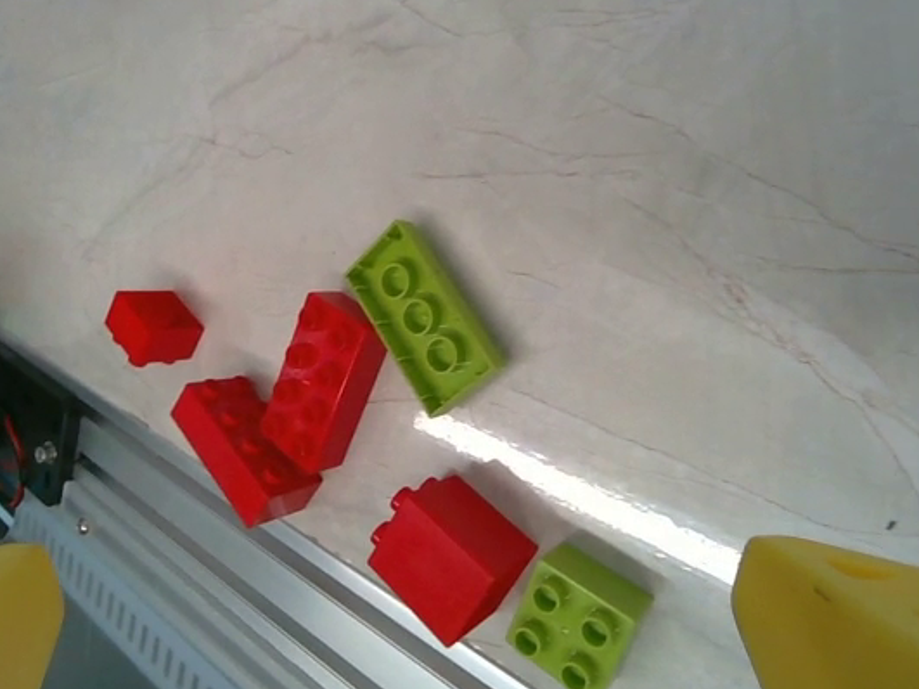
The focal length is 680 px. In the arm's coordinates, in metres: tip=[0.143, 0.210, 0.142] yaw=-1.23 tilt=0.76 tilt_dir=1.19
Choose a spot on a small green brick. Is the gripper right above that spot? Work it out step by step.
Small green brick: pixel (577, 618)
Where the gripper would land: (657, 440)
Offset right in the picture ≈ -0.018 m
Offset up in the picture ≈ -0.052 m
Picture right, in the arm's axes = (cos(yaw), sin(yaw)) = (cos(-1.23), sin(-1.23)) = (0.334, -0.942)
Picture up, in the arm's axes = (-sin(yaw), cos(yaw)) = (0.942, 0.334)
Move = offset right × picture right + offset up × picture up = -0.018 × (0.334, -0.942) + (-0.052) × (0.942, 0.334) = (-0.055, 0.000) m
Target = tip + move = (0.143, 0.210) + (-0.055, 0.000) = (0.088, 0.210) m
Distance to move = √((-0.055)² + 0.000²) = 0.055 m
Lined up (within 0.02 m)? 0.055 ≥ 0.02, so no
